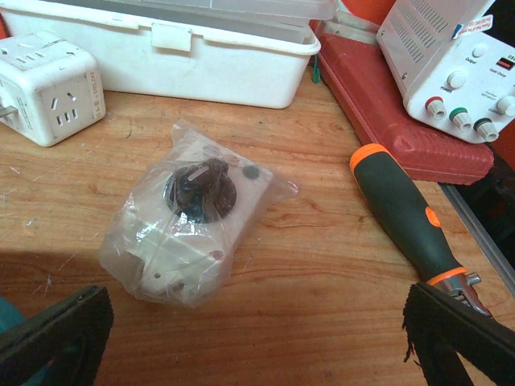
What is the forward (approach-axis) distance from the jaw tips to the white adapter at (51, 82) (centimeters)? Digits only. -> 13.8
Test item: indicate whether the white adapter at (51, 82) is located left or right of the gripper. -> left
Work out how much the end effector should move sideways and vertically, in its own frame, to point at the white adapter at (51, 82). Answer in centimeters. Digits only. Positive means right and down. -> [-13.6, -4.5]
